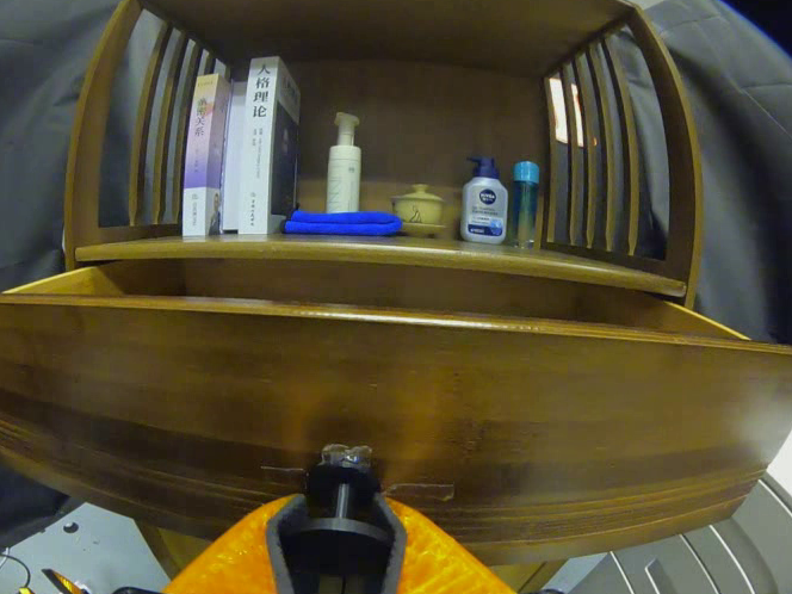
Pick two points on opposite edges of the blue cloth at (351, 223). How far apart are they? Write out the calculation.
Real size: about 13.4 cm
Edges: (284, 222), (401, 224)
Size in pixels = sqrt((401 - 284)^2 + (224 - 222)^2) = 117 px
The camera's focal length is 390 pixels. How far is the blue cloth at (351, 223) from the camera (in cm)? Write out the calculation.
Distance from the camera = focal length * real size / size in pixels = 390 * 13.4 / 117 = 44.7 cm
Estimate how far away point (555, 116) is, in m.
0.427
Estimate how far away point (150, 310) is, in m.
0.127
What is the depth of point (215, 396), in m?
0.138
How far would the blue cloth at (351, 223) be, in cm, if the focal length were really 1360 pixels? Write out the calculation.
Distance from the camera = focal length * real size / size in pixels = 1360 * 13.4 / 117 = 155.8 cm
